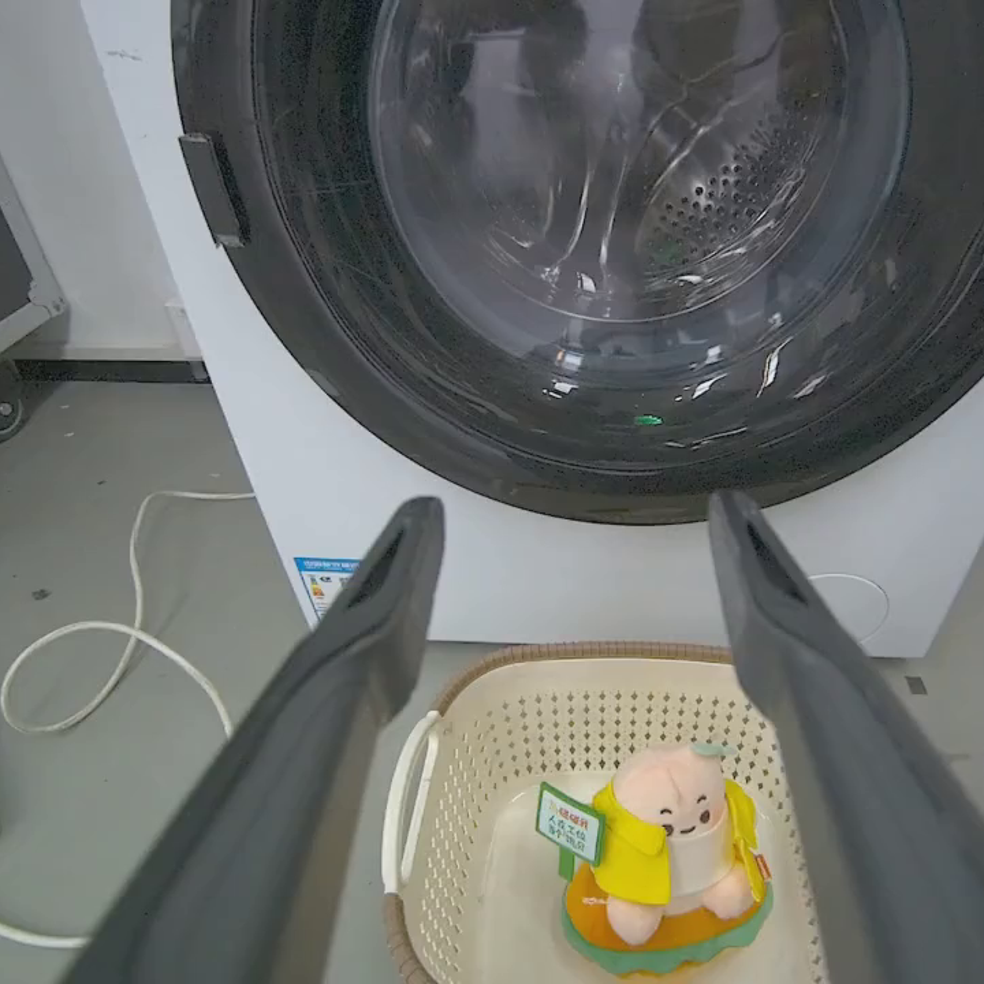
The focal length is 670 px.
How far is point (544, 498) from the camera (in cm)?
47.8
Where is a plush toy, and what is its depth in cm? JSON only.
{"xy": [675, 883], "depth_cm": 41.0}
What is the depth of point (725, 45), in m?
0.370
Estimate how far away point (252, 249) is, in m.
0.393
